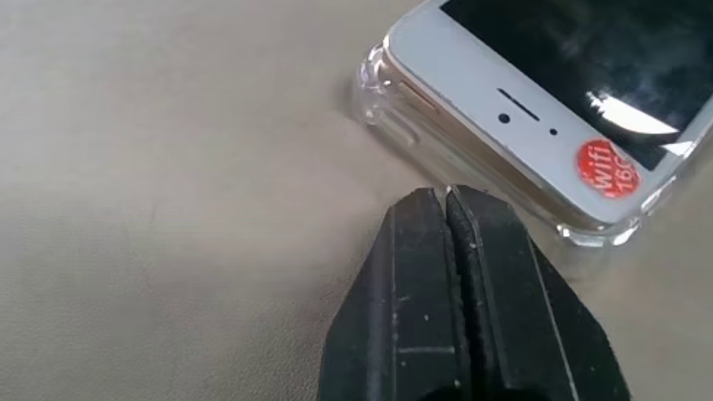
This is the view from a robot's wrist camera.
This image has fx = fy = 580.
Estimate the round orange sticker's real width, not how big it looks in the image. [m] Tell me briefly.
Somewhere near 0.012 m.
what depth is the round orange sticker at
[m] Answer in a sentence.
Its depth is about 0.104 m.
